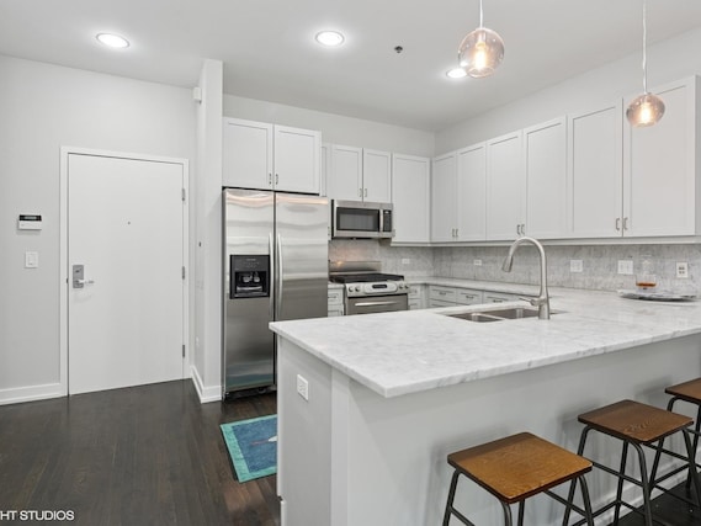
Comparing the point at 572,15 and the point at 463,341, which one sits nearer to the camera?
the point at 463,341

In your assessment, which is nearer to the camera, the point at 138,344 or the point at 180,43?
the point at 180,43

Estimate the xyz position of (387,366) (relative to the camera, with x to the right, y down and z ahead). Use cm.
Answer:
(11, 30, 117)

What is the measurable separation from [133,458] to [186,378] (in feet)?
5.13

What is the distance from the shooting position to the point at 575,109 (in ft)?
11.6

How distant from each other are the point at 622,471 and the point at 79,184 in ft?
14.1

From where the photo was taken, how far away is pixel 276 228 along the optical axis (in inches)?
138

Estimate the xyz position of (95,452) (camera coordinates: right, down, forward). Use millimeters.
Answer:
(-1543, 1151, 2506)

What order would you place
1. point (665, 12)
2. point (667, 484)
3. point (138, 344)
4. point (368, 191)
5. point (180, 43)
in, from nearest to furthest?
point (667, 484)
point (665, 12)
point (180, 43)
point (138, 344)
point (368, 191)

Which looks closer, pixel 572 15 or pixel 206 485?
pixel 206 485

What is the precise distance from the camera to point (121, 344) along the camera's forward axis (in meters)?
3.74

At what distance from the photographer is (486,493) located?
4.97 ft

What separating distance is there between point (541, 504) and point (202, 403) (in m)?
2.59

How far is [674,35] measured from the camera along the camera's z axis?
283cm

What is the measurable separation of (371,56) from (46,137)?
2781 mm

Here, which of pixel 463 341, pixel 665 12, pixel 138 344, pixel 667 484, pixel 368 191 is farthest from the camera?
pixel 368 191

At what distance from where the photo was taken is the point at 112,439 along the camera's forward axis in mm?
2688

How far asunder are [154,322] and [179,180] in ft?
4.47

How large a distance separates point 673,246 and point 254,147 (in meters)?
3.50

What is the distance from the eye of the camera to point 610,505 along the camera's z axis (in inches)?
63.4

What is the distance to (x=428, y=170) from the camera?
498 centimetres

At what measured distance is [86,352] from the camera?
3619 millimetres

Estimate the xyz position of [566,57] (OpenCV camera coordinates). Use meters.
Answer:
(1.76, -1.67, 3.19)
